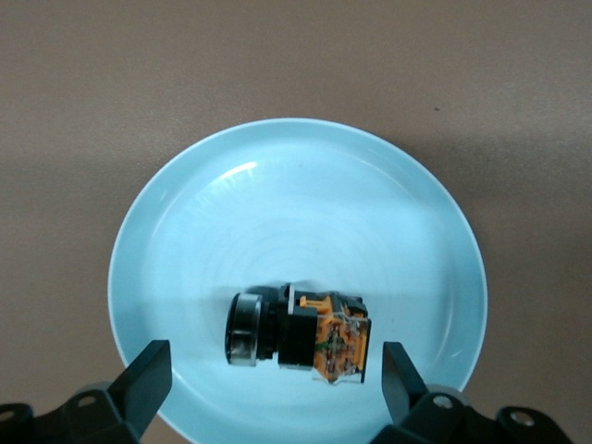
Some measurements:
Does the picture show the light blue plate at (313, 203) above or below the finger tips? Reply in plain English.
The light blue plate at (313, 203) appears above the finger tips in the picture.
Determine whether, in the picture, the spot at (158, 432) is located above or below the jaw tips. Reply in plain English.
In the picture, the spot at (158, 432) is below the jaw tips.
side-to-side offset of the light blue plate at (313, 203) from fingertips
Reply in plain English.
I'd say 0.7 in to the right.
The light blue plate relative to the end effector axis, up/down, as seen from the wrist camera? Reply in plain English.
Estimate: 2.8 in up.
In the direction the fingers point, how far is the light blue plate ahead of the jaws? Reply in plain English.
That'd be 0.9 in.
